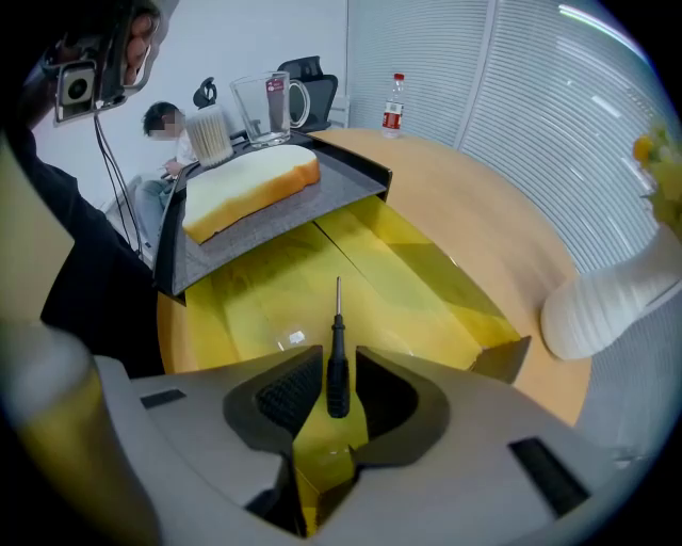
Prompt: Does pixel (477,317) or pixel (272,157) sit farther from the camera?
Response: pixel (272,157)

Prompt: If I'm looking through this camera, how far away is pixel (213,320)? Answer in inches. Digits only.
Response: 5.1

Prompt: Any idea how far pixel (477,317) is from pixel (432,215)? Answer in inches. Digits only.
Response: 6.6

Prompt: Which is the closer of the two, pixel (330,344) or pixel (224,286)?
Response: pixel (330,344)

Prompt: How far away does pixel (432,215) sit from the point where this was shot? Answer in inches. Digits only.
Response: 8.8

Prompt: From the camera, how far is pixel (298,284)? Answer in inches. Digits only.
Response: 6.0

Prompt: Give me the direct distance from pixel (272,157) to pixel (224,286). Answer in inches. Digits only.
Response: 5.7

